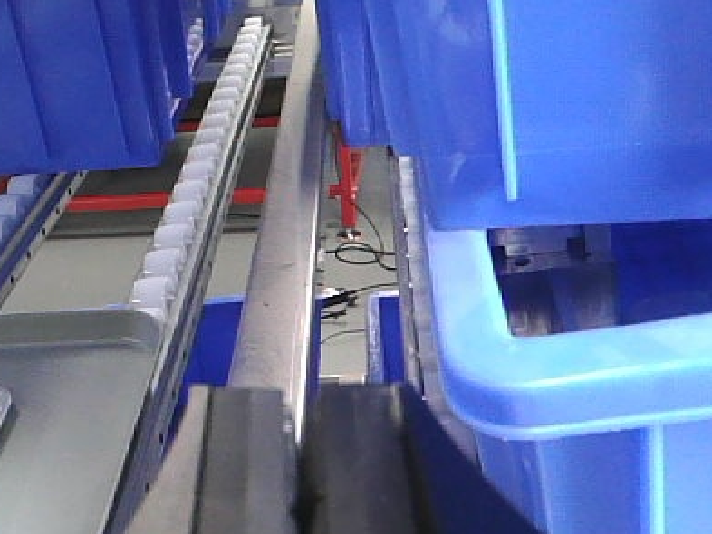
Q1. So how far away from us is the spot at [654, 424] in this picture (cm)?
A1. 19.9 cm

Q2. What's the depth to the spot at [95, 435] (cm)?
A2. 41.4 cm

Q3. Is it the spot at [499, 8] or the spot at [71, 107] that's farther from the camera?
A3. The spot at [71, 107]

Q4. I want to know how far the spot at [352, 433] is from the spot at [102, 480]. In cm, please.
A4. 31.4 cm

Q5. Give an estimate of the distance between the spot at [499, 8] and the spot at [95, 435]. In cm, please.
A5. 28.9 cm

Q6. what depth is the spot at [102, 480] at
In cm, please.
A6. 38.5 cm

